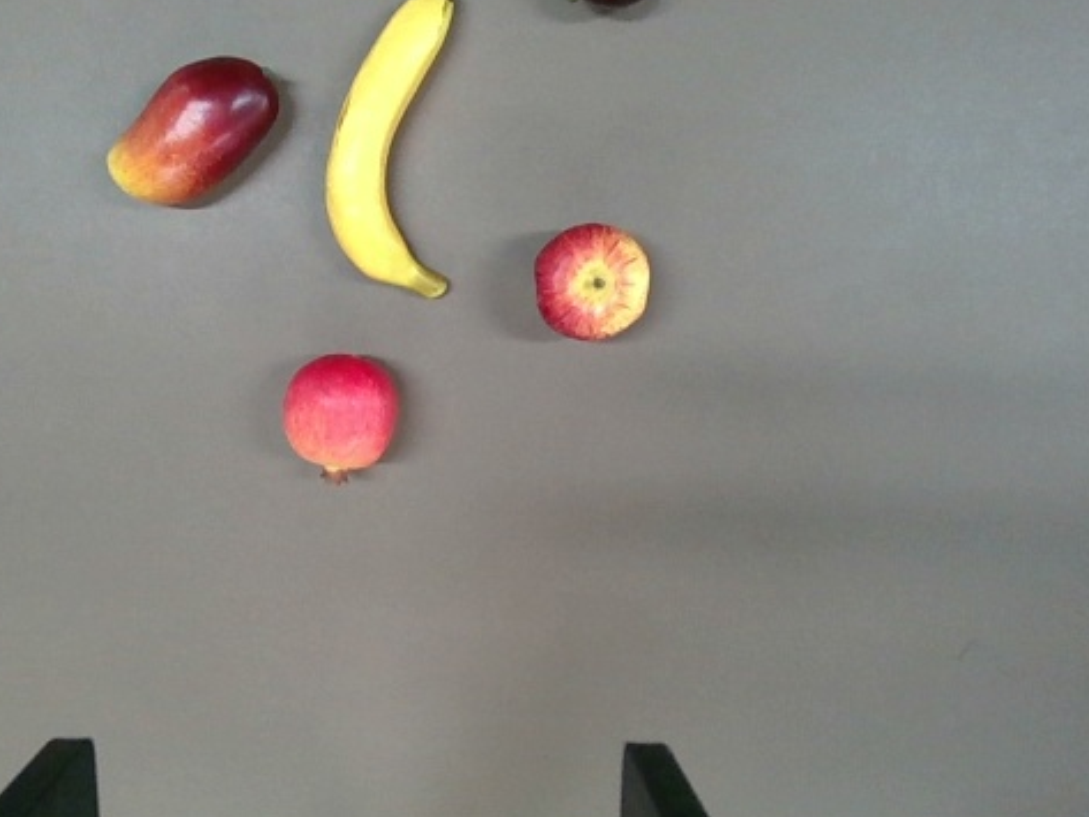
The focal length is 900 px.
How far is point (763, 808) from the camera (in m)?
0.689
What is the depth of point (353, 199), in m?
0.571
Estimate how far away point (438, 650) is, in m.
0.681
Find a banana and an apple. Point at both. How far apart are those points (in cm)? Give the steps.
Banana: pixel (374, 132), depth: about 56.3 cm
Apple: pixel (592, 279), depth: about 54.7 cm
Offset in the image plane: about 16.6 cm
Depth offset = 56.3 - 54.7 = 1.6 cm
Total distance = sqrt(offset in the image plane^2 + depth offset^2) = sqrt(16.6^2 + 1.6^2) = 16.7 cm
